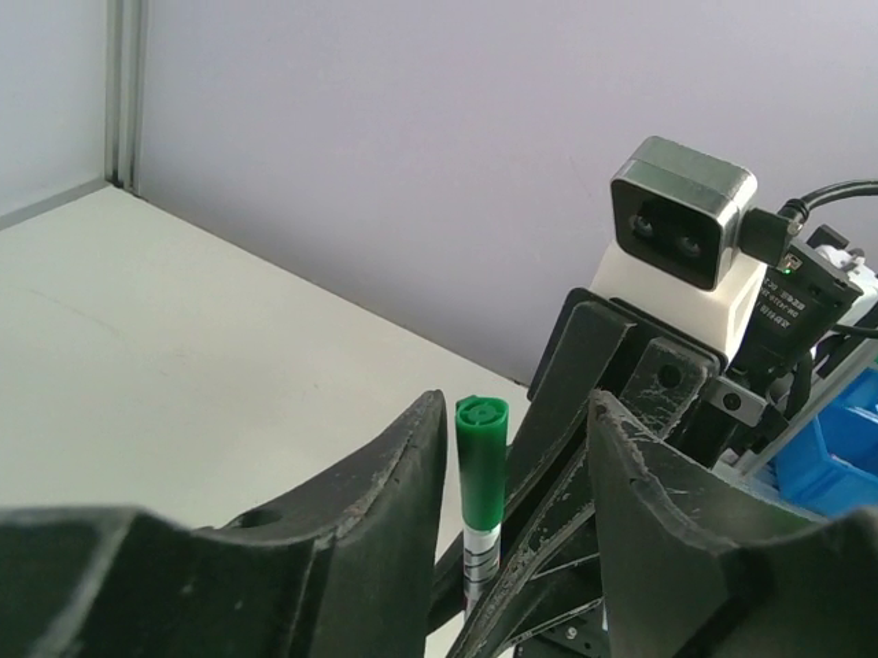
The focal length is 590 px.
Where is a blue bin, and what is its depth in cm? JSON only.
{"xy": [837, 476], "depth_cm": 82.7}
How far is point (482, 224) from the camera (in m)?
0.795
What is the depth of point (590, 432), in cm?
12.3
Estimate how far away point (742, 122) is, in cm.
66.8
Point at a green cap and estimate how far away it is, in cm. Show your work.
Location: (482, 411)
Edges: (460, 464), (505, 464)
Size in pixels = 505 - 460 = 45 px
Real size ≈ 1.0 cm
Distance = focal length · real size / size in pixels = 590 · 1.0 / 45 = 13.1 cm
